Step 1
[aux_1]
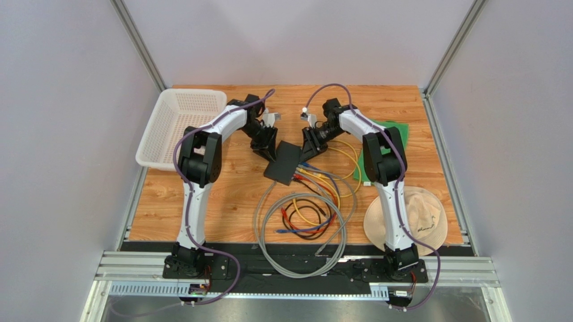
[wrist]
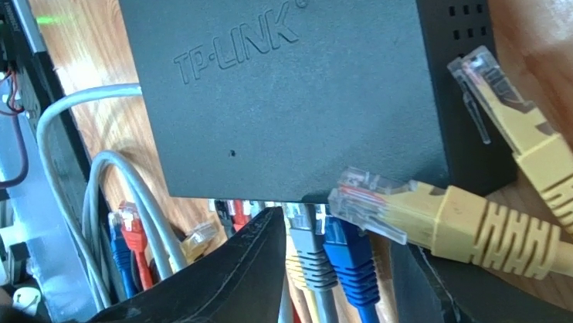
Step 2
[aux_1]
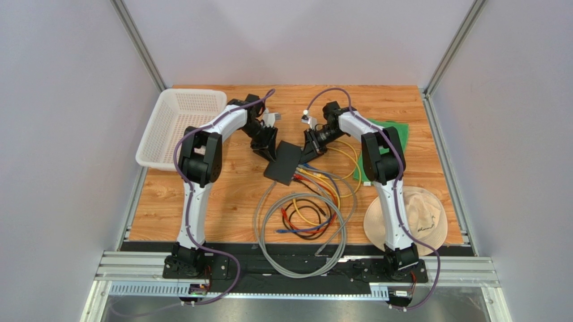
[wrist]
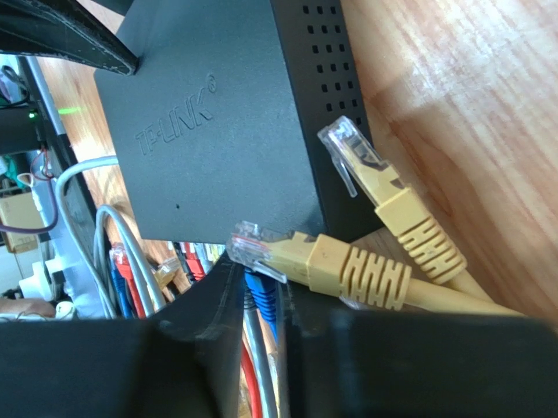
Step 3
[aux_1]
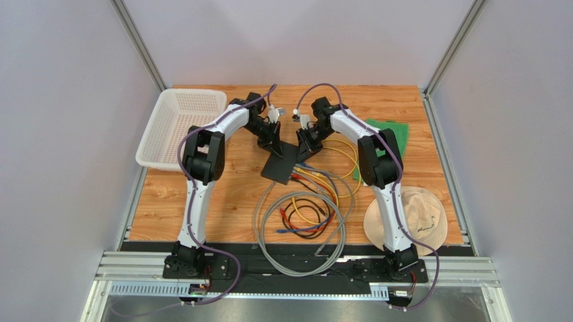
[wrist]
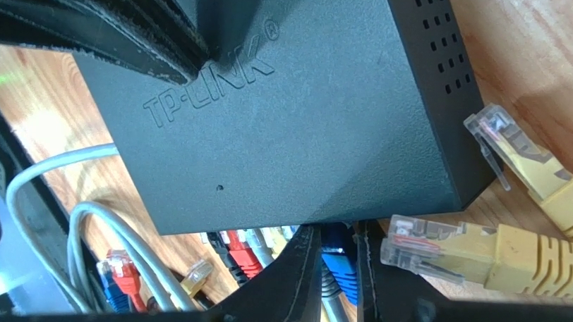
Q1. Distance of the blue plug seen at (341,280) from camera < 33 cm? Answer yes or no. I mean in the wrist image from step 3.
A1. Yes.

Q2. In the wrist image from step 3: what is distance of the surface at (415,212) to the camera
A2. About 10.5 cm from the camera.

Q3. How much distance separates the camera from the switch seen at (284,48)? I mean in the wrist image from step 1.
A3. Estimated at 13.7 cm.

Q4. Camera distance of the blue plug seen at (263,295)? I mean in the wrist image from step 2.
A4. Depth: 12.0 cm.

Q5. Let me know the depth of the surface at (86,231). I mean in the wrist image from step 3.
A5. 39.2 cm or so.

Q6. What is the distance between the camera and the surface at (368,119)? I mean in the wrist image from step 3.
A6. It's 10.6 cm away.

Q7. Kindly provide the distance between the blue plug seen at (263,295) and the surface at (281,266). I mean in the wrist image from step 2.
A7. 3.0 cm

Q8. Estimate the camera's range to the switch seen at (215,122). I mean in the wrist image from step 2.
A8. Maybe 12.3 cm.

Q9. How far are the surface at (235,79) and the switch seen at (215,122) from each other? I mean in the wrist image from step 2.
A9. roughly 1.9 cm

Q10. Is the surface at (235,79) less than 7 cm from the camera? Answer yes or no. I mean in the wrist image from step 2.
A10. No.

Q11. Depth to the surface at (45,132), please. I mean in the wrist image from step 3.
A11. Close to 36.3 cm.

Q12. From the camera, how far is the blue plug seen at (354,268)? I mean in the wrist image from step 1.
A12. Its depth is about 14.8 cm.

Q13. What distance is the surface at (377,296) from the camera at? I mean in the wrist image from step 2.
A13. It's roughly 8.4 cm from the lens.

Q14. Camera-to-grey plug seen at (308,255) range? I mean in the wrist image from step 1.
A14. Close to 16.2 cm.

